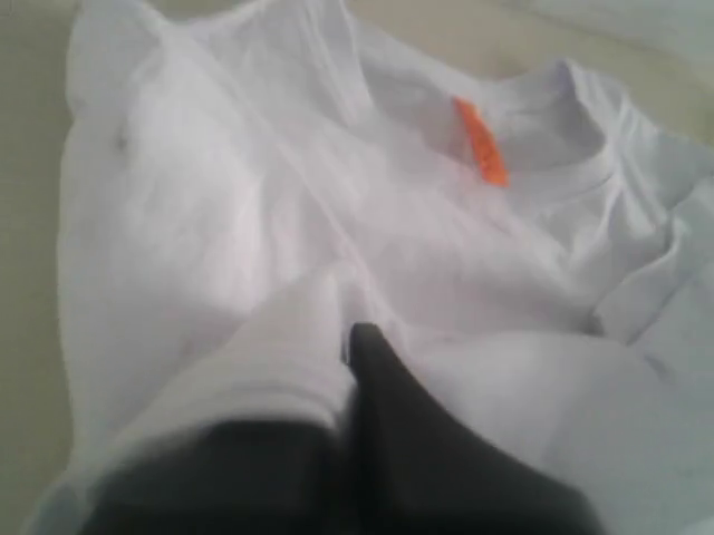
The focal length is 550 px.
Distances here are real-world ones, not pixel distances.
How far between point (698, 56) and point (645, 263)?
0.845ft

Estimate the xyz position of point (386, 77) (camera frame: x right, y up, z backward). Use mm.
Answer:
(15, 78, -260)

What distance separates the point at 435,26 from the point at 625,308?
18.1 cm

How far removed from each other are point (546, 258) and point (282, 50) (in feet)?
0.51

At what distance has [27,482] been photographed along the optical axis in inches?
5.93

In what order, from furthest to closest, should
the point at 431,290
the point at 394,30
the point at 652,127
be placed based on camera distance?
the point at 652,127 > the point at 394,30 > the point at 431,290

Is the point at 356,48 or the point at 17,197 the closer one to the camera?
the point at 17,197

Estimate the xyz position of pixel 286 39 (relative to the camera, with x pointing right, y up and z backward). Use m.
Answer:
(-0.029, 0.087, -0.237)

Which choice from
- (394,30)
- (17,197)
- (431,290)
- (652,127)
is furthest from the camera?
(652,127)

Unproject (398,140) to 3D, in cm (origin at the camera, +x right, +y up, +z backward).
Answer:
(2.0, 4.6, -24.8)

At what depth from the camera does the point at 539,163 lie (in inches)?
11.16

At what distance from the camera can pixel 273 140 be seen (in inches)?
8.22

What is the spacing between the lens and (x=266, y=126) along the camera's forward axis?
21.0 centimetres

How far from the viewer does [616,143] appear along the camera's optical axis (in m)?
0.33

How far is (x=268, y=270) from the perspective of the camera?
0.603ft

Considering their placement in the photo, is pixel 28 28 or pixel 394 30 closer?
pixel 28 28

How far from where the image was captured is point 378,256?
21.6cm

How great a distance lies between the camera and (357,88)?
0.809 feet

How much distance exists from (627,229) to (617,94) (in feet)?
0.32

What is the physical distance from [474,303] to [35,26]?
0.20 metres

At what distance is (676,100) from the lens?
1.372 ft

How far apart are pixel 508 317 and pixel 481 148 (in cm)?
7.8

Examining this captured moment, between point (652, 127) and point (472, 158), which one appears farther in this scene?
point (652, 127)
